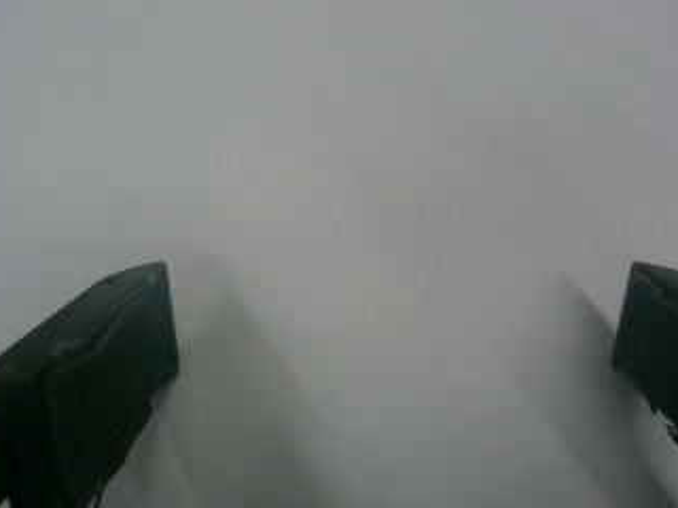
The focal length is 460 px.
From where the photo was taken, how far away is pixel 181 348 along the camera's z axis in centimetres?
10.5

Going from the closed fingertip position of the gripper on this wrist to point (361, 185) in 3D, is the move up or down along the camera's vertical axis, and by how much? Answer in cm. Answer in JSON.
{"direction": "up", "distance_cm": 2.5}

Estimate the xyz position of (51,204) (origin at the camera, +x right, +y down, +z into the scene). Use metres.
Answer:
(-0.074, -0.013, 0.121)

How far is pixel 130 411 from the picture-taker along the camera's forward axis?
0.240ft

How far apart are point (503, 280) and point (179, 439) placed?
0.267ft

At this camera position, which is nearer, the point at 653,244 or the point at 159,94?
the point at 653,244

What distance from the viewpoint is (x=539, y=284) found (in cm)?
11.0

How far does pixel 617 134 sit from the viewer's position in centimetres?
12.9

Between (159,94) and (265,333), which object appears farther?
(159,94)

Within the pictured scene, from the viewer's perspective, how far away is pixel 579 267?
112mm

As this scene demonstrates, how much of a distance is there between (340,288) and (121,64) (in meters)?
0.099

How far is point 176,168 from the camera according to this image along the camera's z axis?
126mm

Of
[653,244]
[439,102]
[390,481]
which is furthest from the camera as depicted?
[439,102]

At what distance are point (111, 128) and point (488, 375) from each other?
0.120 meters

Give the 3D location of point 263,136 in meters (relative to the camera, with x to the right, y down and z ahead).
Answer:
(-0.021, -0.033, 0.130)

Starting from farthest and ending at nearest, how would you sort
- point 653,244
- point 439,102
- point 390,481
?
point 439,102 → point 653,244 → point 390,481

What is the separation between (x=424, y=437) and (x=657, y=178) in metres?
0.094

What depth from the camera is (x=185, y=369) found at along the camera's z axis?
0.338 feet

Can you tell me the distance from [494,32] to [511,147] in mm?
46

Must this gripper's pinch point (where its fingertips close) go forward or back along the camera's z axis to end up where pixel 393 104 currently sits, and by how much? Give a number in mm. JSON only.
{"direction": "forward", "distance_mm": 22}

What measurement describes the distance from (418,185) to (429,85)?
0.036 metres

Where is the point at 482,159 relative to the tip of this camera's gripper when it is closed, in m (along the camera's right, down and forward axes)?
(0.027, -0.032, 0.014)

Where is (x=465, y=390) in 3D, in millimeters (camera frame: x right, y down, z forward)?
(28, 30, 100)

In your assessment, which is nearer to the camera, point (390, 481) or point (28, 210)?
point (390, 481)

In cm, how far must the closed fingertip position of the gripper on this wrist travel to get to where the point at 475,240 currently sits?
2.5

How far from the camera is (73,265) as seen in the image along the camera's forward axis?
0.114m

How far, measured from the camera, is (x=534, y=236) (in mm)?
115
